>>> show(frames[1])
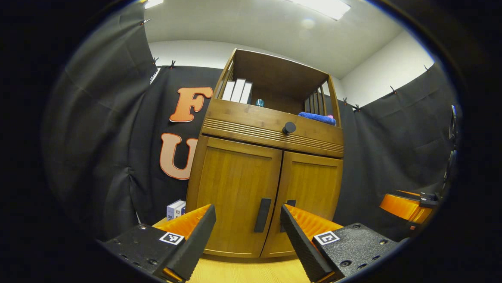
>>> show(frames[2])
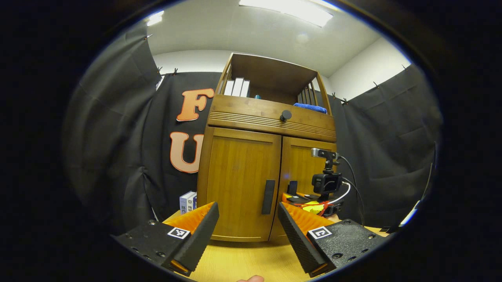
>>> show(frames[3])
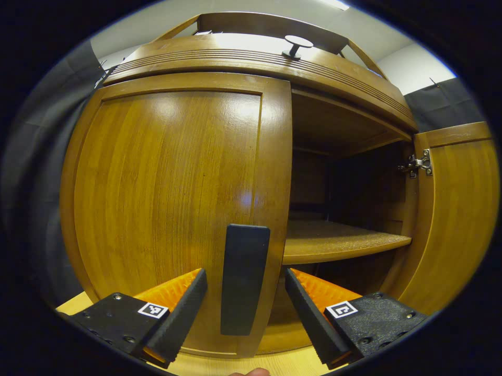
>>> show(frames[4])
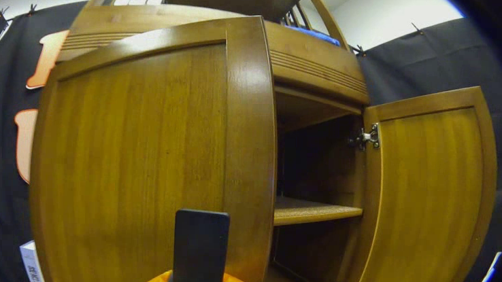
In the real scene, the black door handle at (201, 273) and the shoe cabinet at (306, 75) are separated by 0.347 m, point to point.
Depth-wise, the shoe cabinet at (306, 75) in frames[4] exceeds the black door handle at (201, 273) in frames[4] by 0.244 m.
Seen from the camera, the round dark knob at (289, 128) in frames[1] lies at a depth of 0.444 m.
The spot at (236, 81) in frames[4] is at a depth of 0.174 m.
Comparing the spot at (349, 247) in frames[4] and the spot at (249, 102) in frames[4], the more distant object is the spot at (349, 247) in frames[4].
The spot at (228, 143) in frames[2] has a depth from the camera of 0.426 m.
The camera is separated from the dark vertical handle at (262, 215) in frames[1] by 0.379 m.
